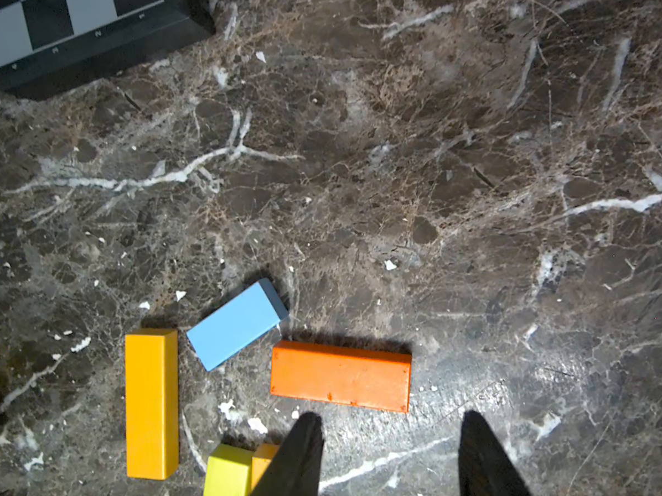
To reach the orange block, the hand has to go left.
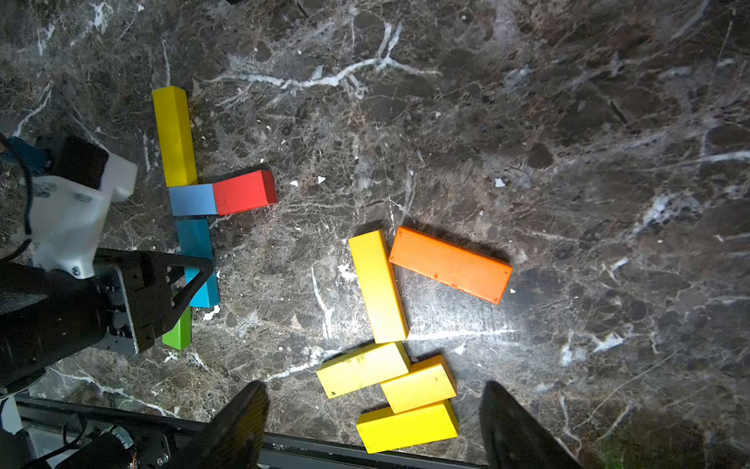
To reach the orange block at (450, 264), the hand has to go right.
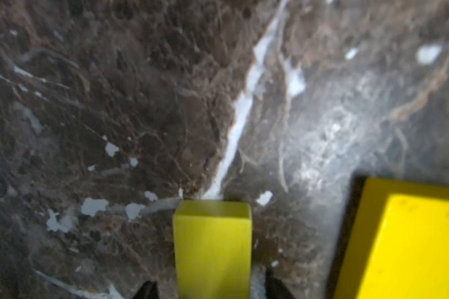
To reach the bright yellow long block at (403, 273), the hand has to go right.
